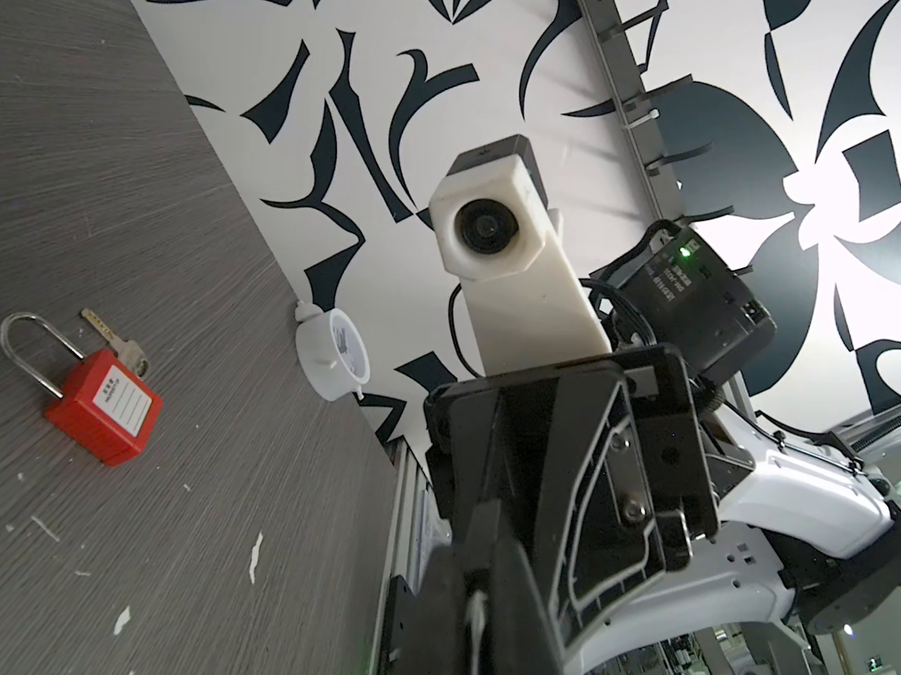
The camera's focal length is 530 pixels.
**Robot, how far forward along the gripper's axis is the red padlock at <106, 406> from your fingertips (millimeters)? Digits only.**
158

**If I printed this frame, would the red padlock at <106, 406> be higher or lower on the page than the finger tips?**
higher

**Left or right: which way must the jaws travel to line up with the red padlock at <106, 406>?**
left

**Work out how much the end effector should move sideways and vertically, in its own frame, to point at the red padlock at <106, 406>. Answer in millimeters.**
186 left, then 92 down

